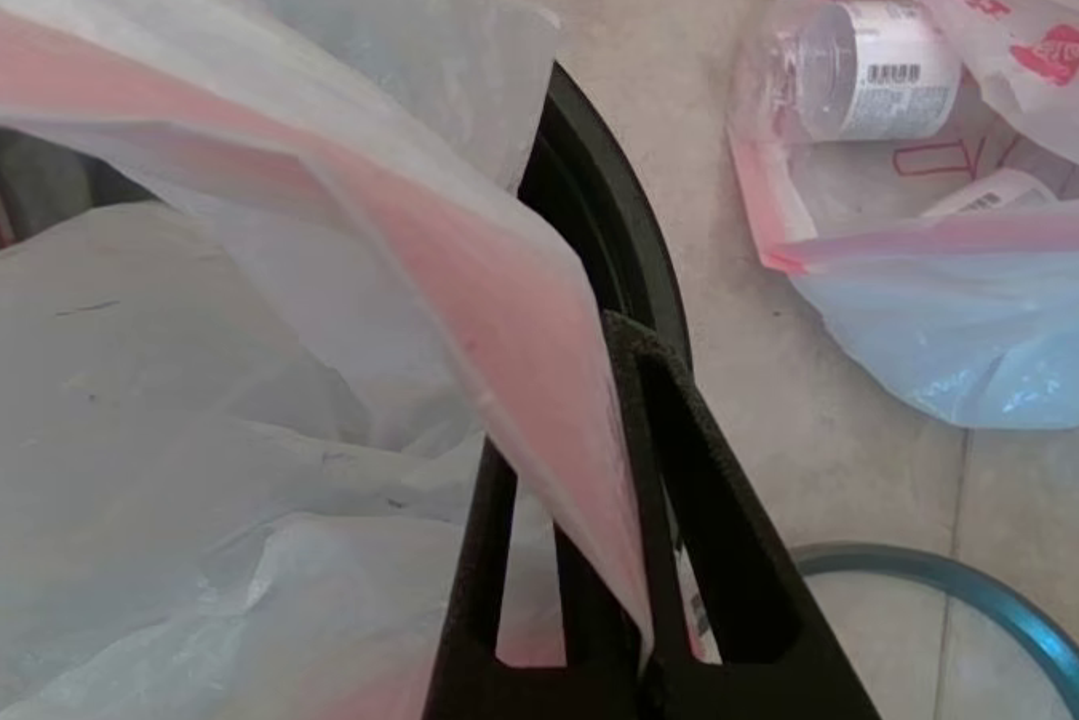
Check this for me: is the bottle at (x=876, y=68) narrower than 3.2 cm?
No.

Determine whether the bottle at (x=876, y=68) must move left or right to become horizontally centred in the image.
Left.

